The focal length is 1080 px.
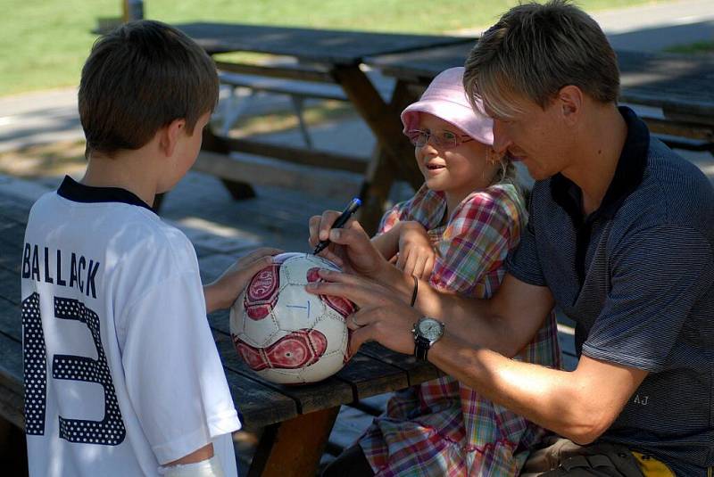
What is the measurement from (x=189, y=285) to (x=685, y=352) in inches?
42.9

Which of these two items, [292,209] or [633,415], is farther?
[292,209]

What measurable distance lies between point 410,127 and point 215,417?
4.17 ft

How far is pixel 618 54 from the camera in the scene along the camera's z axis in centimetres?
538

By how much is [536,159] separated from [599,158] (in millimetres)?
135

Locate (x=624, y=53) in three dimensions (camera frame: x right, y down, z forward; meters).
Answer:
(1.32, -0.91, 5.34)

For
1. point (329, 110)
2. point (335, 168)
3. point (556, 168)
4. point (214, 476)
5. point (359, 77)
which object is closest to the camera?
point (214, 476)

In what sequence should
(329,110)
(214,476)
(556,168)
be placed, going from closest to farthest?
(214,476)
(556,168)
(329,110)

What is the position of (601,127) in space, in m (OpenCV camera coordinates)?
(0.53, -0.24, 2.34)

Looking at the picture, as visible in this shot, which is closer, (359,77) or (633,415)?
(633,415)

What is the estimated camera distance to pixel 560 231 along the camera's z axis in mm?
2520

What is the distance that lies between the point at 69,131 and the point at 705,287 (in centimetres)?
869

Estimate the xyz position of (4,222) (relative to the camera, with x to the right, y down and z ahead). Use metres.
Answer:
(-1.29, -0.06, 3.96)

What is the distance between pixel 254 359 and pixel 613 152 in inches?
35.4

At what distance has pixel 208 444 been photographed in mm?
1960

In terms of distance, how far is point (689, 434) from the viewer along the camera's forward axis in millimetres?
2363

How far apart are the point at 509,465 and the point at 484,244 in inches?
21.7

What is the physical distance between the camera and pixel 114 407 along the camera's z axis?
2020mm

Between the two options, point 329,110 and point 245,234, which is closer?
point 245,234

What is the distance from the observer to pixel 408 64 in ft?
17.1

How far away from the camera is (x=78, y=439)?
2035mm

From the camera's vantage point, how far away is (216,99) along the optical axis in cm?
214

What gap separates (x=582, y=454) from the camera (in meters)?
2.45
